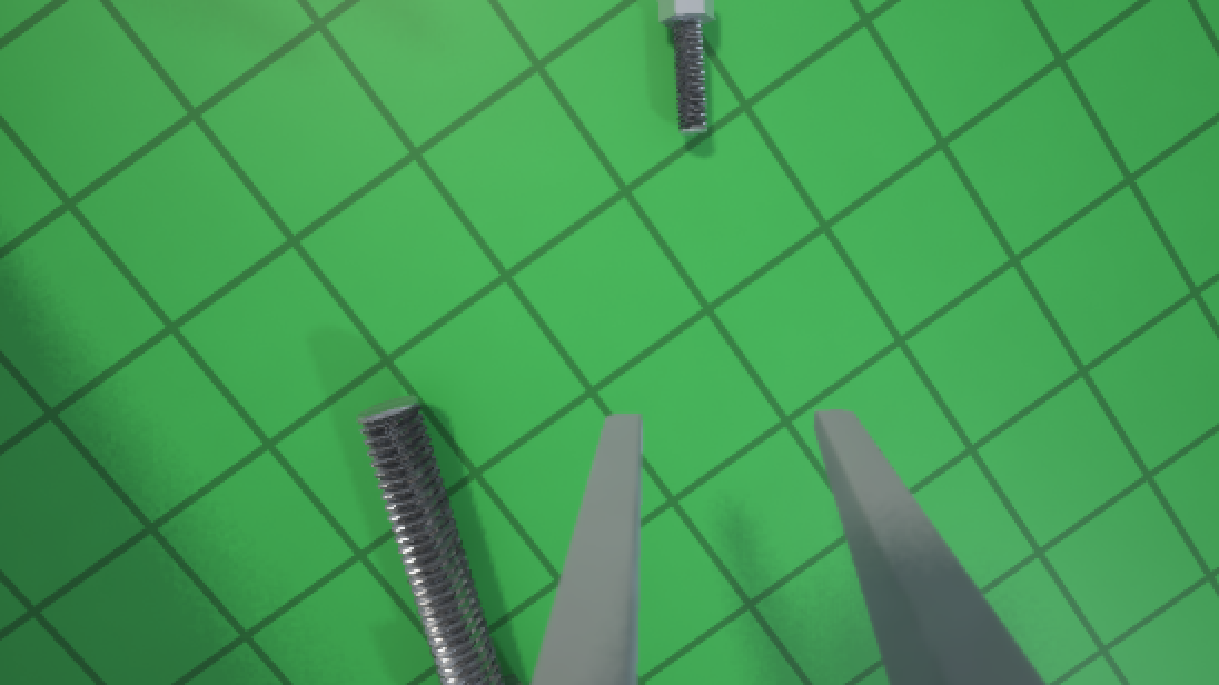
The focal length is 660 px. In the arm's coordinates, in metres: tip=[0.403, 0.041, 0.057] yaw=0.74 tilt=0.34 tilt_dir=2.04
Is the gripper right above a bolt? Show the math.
Bolt: at (686, 21)
Going straight down, the gripper lands at: (675, 337)
Error right in the picture ≈ 0.003 m
Error up in the picture ≈ 0.082 m
Picture right, in the arm's axes = (cos(yaw), sin(yaw)) = (cos(0.74), sin(0.74)) = (0.738, 0.674)
Picture up, in the arm's axes = (-sin(yaw), cos(yaw)) = (-0.674, 0.738)
Move = error right · picture right + error up · picture up = 0.003 · (0.738, 0.674) + 0.082 · (-0.674, 0.738) = (-0.053, 0.063) m
Target = tip + move = (0.403, 0.041) + (-0.053, 0.063) = (0.350, 0.104) m
Length of the move = √((-0.053)² + 0.063²) = 0.082 m
Lined up (within 0.02 m)? 0.082 ≥ 0.02, so no
